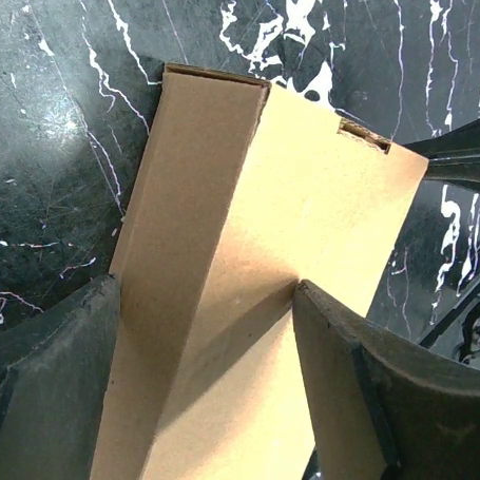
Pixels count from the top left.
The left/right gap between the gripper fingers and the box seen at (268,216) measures 0.018 m right.
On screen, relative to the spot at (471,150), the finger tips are lower.
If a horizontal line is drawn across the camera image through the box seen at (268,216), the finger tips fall below it.
